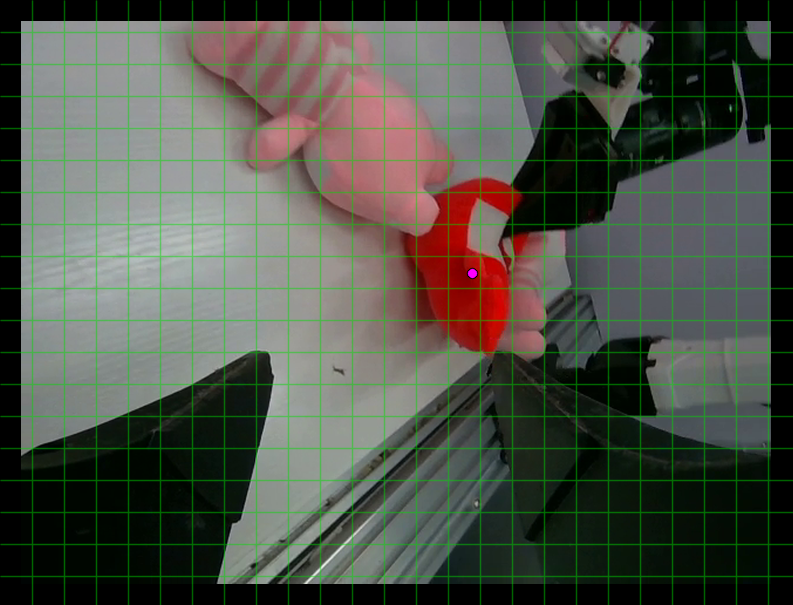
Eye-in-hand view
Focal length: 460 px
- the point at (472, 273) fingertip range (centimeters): 22
